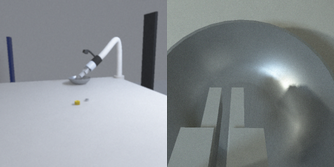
- Estimate depth: the bowl near (x=272, y=99). (in meters) Number only.
= 0.230
- Estimate depth: the surface at (x=220, y=76). (in meters) Number only.
= 0.235
- Estimate depth: the surface at (x=330, y=6). (in meters) Number only.
= 0.281
- Estimate depth: the surface at (x=246, y=16). (in meters) Number only.
= 0.271
- Estimate depth: the surface at (x=206, y=75). (in meters) Number only.
= 0.229
